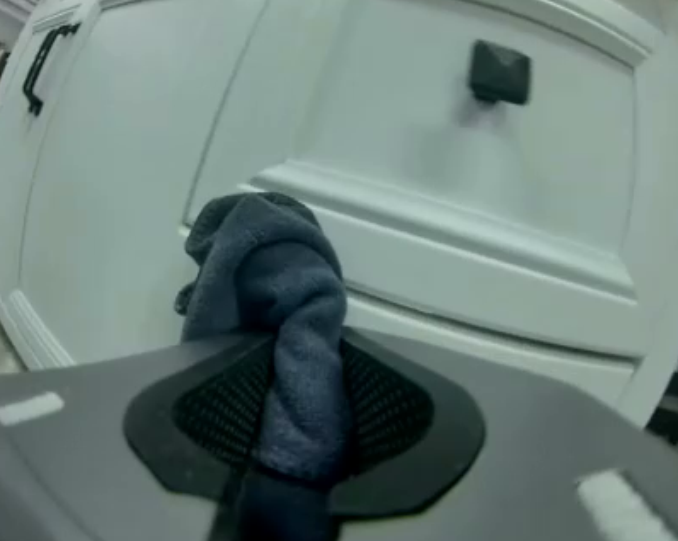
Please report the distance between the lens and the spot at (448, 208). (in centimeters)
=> About 11.0 cm.
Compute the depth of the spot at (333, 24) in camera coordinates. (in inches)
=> About 3.8 in.
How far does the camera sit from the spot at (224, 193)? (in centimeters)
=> About 12.0 cm.
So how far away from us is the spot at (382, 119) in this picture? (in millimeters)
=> About 106 mm.
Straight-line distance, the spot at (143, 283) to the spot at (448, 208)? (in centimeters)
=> About 17.7 cm.
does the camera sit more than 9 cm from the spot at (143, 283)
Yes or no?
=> Yes.
